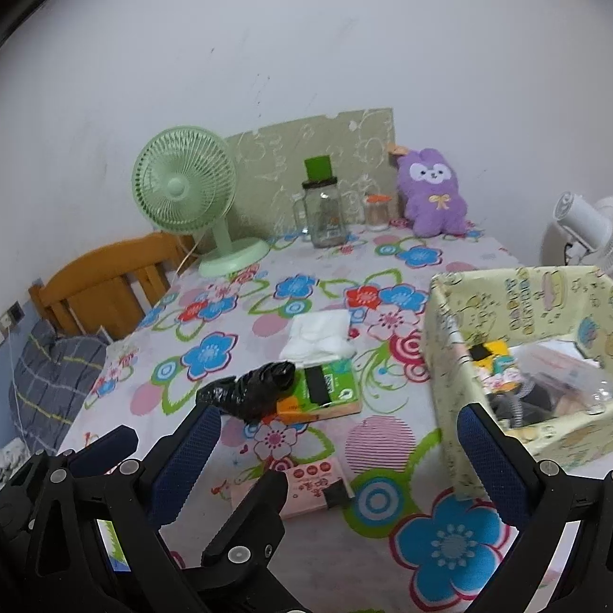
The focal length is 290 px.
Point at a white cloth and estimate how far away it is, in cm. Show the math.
Pixel: (318, 337)
Endpoints: (286, 343), (347, 334)
Span in pixels = √((347 - 286)² + (343 - 334)²) = 62 px
Real span ≈ 6.8 cm
Distance = focal length × real span / span in pixels = 290 × 6.8 / 62 = 31.8 cm
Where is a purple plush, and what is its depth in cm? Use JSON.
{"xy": [435, 207], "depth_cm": 52.3}
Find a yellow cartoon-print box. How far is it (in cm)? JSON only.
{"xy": [575, 303], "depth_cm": 22.4}
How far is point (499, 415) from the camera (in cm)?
15.7
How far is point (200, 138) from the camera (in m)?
0.381
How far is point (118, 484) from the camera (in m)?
0.055
